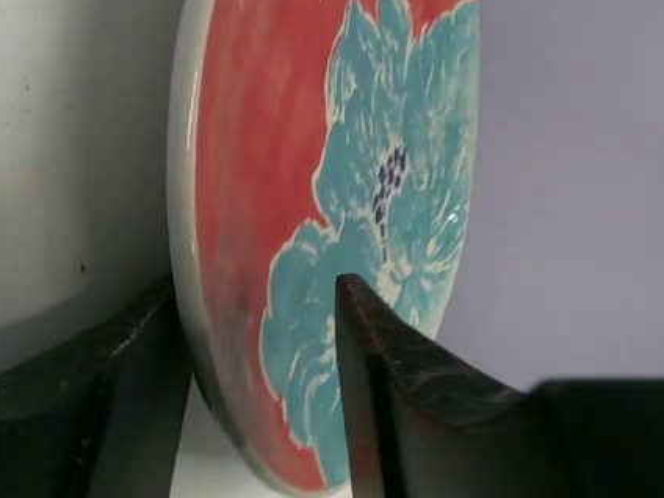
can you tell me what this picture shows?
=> a close-up of a red plate with a teal flower design, tilted up on its side between two dark gripper fingers.
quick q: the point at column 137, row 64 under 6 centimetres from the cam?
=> no
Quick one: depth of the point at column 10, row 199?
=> Roughly 10 centimetres.
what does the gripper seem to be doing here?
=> gripping a plate by its edge
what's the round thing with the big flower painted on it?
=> a plate
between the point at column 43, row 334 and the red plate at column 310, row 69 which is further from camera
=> Probably the red plate at column 310, row 69.
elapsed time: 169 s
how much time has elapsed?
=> 169 s
